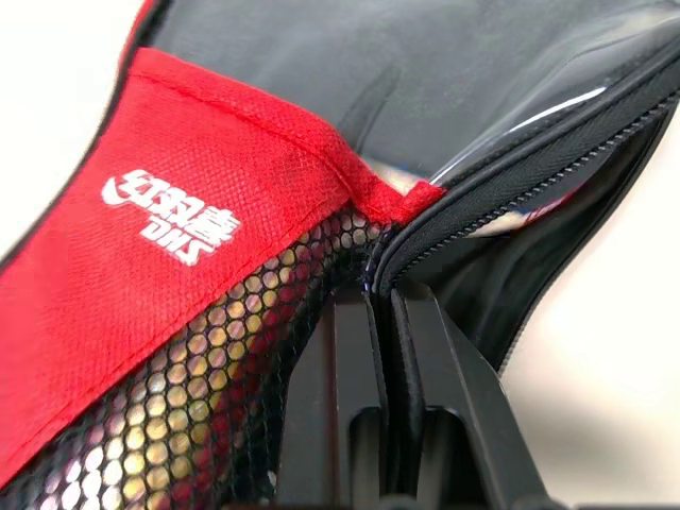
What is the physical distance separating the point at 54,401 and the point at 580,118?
0.392 feet

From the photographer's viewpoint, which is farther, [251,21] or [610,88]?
[251,21]

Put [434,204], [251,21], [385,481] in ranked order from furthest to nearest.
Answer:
[251,21] > [434,204] > [385,481]

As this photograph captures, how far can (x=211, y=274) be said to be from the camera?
86 mm

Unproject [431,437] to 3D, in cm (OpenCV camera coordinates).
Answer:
(1.4, 2.7, 6.1)

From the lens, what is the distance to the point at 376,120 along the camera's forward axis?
0.11m

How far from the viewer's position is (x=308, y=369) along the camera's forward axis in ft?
0.22

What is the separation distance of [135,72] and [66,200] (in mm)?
44

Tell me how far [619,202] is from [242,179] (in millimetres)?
108

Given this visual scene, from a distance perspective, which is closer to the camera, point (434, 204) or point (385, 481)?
point (385, 481)

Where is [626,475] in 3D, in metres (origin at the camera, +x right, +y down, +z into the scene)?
(0.070, 0.053, 0.098)

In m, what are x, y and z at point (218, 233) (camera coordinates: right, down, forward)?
(-0.026, -0.005, 0.090)

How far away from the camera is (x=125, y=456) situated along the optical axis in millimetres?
76

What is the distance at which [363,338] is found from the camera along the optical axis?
7.0 centimetres

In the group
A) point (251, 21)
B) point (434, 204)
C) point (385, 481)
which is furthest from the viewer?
point (251, 21)

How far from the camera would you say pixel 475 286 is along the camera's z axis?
9.9cm

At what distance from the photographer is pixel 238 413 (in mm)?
82

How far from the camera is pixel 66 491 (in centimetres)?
7.6

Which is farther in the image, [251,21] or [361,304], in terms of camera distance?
[251,21]

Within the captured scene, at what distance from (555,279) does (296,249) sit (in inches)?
2.69

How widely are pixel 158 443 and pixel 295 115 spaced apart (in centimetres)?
7.7

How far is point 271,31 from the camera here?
0.13m

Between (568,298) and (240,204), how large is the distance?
0.09 metres
